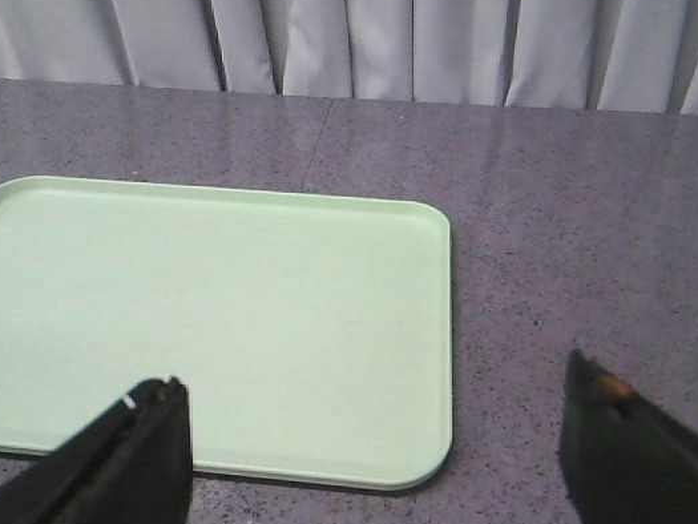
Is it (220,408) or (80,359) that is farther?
(80,359)

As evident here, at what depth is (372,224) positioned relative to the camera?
0.53 meters

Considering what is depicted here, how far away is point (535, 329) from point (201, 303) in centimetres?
22.3

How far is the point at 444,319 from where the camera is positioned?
433 millimetres

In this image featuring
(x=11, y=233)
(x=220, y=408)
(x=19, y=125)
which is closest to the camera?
(x=220, y=408)

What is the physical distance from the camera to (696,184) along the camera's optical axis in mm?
587

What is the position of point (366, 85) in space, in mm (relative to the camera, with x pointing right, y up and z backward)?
(20, 202, -744)

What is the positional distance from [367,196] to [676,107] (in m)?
0.39

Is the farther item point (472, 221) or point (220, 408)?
point (472, 221)

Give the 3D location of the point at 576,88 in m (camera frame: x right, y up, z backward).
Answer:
(0.249, 0.190, -0.712)

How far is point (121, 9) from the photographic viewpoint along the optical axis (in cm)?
71.1

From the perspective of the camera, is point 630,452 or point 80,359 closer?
point 630,452

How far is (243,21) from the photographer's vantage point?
709 mm

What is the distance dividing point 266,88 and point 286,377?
0.46 metres

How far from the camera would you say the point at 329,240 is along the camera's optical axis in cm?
50.7

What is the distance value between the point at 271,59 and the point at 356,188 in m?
0.25

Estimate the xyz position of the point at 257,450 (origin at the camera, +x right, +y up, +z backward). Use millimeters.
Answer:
(-49, -100, -355)

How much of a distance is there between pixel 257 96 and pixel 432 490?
535 mm

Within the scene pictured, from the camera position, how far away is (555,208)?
0.55m

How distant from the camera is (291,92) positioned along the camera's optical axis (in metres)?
0.76

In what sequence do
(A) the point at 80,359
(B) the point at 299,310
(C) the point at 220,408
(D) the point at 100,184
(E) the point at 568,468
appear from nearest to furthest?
(E) the point at 568,468 → (C) the point at 220,408 → (A) the point at 80,359 → (B) the point at 299,310 → (D) the point at 100,184

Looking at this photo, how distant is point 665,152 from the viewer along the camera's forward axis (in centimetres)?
63.7

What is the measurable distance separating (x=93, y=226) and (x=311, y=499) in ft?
0.99
